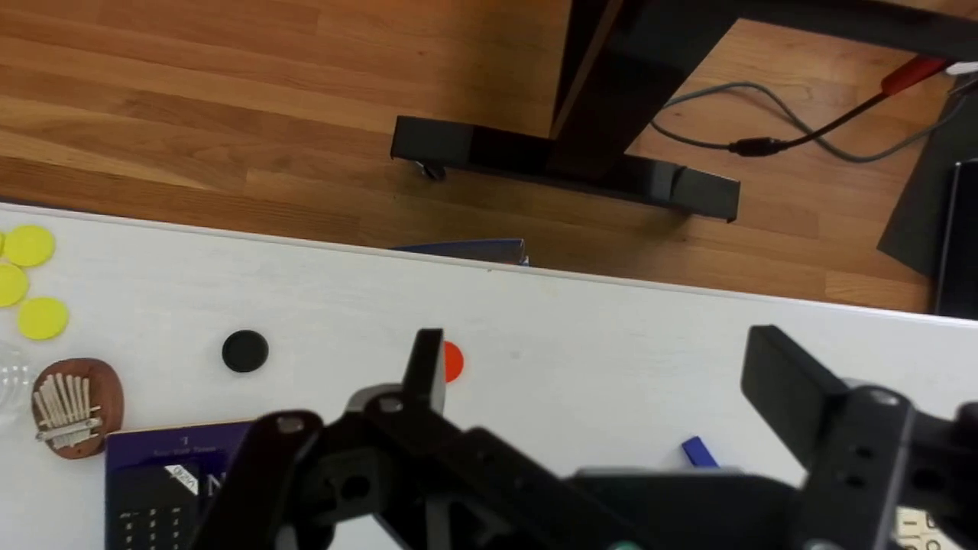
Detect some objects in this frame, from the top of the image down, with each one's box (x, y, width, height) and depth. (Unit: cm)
1. black metal stand: [391, 0, 587, 221]; 57.9 cm
2. yellow round disc: [4, 225, 51, 42]; 42.3 cm
3. dark blue book: [392, 238, 137, 28]; 85.2 cm
4. yellow round disc: [0, 263, 29, 44]; 41.9 cm
5. yellow round disc: [18, 297, 51, 43]; 41.6 cm
6. black round disc: [222, 330, 46, 43]; 41.7 cm
7. clear glass jar: [0, 342, 34, 88]; 40.6 cm
8. wooden kalimba: [32, 358, 92, 101]; 39.6 cm
9. dark blue book: [105, 421, 146, 129]; 35.9 cm
10. black calculator: [105, 463, 97, 87]; 35.7 cm

